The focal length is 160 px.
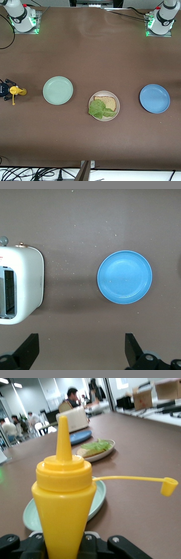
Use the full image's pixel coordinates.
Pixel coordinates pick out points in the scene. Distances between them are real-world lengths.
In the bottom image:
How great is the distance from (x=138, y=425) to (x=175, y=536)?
716 millimetres

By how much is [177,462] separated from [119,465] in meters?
0.15

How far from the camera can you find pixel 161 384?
1.34 m

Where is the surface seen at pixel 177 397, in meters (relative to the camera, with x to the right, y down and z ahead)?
(0.645, -0.526, 1.220)

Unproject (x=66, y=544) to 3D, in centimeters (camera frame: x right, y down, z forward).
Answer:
(-1.7, 5.5, 11.4)

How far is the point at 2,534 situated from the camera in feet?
1.14

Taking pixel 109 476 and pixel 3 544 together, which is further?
pixel 109 476

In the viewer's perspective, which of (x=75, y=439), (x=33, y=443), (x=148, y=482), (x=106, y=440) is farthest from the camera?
(x=33, y=443)

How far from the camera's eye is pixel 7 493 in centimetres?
54.5

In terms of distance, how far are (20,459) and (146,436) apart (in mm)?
729

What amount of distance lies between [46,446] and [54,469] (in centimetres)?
102.3

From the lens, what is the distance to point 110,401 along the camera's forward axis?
161.0 cm

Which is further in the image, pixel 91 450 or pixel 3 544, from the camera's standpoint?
pixel 91 450

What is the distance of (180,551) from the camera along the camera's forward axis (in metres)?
0.22

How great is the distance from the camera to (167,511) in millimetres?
283

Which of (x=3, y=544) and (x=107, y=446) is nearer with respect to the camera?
(x=3, y=544)

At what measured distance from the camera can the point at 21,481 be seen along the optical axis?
24.19 inches

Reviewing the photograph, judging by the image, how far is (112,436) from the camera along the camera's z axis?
2.672 ft

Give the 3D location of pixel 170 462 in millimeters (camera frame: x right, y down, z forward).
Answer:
(209, -17, 430)

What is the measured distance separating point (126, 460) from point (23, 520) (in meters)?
0.34

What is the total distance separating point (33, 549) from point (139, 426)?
0.82m

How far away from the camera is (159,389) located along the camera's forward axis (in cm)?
138.1

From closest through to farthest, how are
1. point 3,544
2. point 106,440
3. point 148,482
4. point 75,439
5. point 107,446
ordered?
point 3,544 → point 148,482 → point 107,446 → point 106,440 → point 75,439
